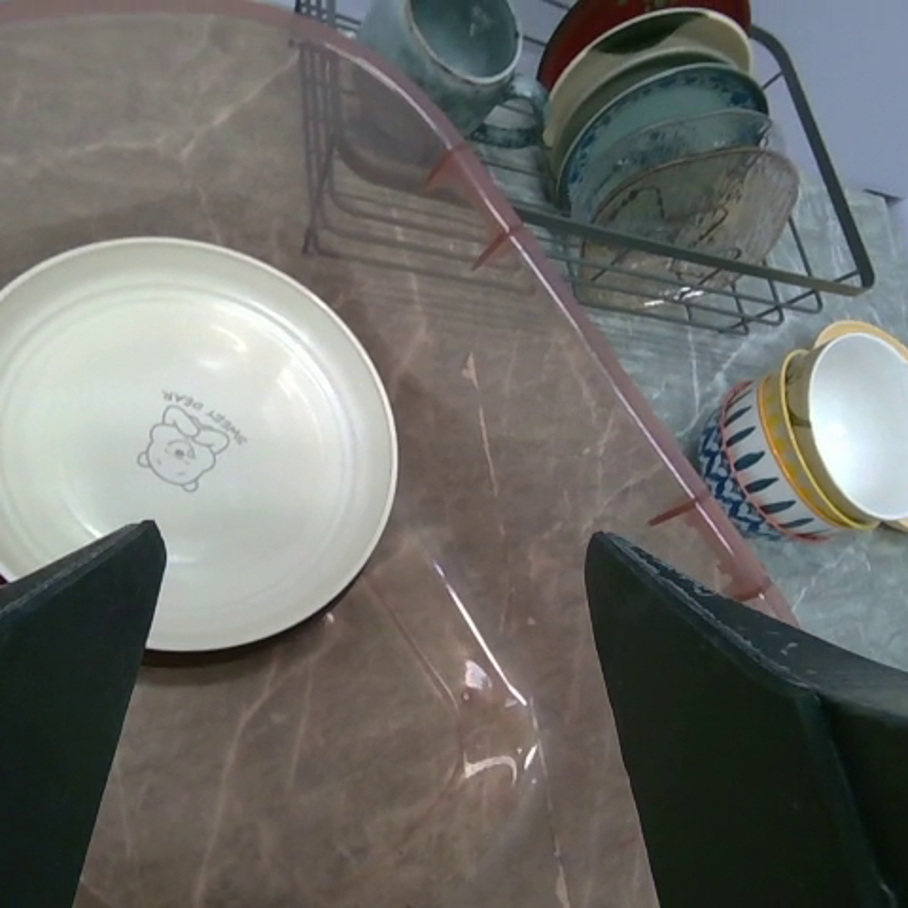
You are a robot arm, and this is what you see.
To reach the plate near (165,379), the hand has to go left.
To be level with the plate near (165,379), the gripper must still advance 17.3 cm.
